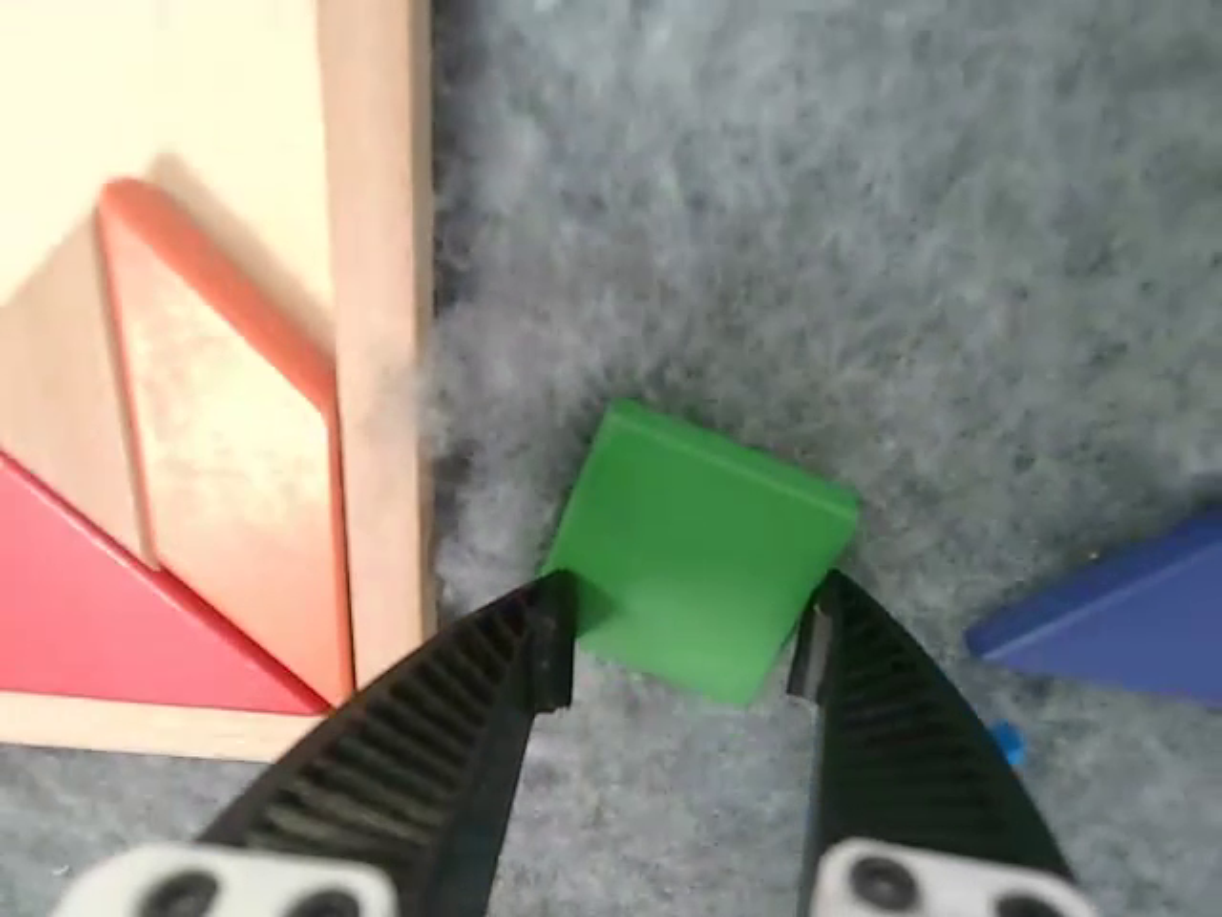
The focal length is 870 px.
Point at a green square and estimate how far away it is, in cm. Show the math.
Location: (695, 543)
Edge pixels: (566, 507), (806, 606)
Span in pixels = √((806 - 566)² + (606 - 507)²) = 260 px
True span ≈ 3.6 cm
Depth = focal length · true span / span in pixels = 870 · 3.6 / 260 = 12.0 cm
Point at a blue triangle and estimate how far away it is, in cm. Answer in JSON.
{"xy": [1117, 612], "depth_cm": 11.6}
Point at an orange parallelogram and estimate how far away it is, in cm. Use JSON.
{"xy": [220, 442], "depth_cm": 11.1}
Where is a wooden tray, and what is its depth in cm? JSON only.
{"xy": [373, 289], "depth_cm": 10.2}
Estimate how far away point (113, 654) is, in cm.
12.4
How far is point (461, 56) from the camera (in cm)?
9.6
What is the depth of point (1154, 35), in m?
0.094
